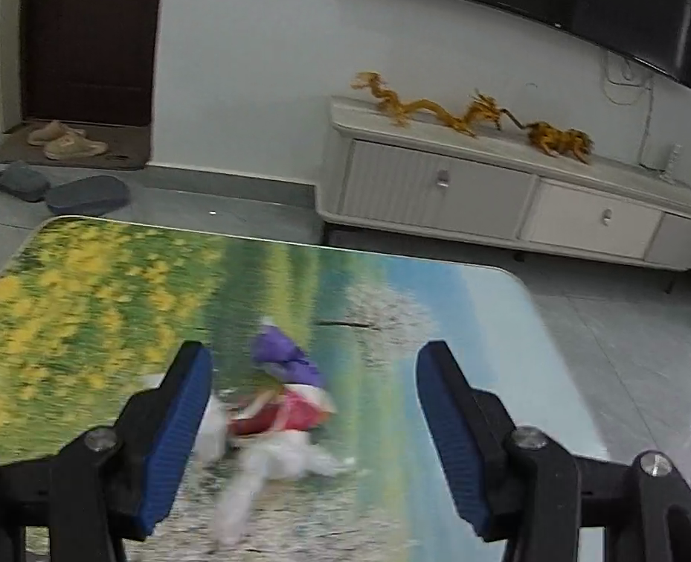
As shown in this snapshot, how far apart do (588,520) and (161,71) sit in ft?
5.179

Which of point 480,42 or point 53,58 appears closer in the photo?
point 480,42

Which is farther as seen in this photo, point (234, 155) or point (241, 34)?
point (234, 155)

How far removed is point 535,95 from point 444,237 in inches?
24.70

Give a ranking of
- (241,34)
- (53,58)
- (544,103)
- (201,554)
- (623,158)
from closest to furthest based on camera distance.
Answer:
1. (201,554)
2. (241,34)
3. (544,103)
4. (623,158)
5. (53,58)

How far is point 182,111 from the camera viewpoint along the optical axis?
4.580 feet

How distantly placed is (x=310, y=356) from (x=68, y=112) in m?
2.242

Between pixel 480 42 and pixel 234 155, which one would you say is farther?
pixel 234 155

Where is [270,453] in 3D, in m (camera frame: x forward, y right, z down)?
(0.265, -0.044, 0.107)

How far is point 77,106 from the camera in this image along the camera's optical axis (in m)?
1.892

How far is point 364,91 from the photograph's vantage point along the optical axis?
1372 millimetres

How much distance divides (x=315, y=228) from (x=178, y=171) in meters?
0.533

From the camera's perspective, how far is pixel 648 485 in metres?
0.065

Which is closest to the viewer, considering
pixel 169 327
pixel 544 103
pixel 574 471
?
pixel 574 471

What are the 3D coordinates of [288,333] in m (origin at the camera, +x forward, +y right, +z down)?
(0.405, -0.051, 0.047)

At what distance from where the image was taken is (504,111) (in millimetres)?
1346

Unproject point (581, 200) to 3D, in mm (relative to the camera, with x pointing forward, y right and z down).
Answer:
(1349, 782, -244)

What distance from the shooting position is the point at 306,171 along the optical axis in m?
1.550

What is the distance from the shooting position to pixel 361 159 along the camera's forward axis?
1214mm

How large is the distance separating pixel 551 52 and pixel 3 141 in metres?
2.355

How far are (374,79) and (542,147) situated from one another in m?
0.610

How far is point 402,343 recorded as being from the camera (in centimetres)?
42.1

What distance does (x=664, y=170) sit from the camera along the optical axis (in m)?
1.597
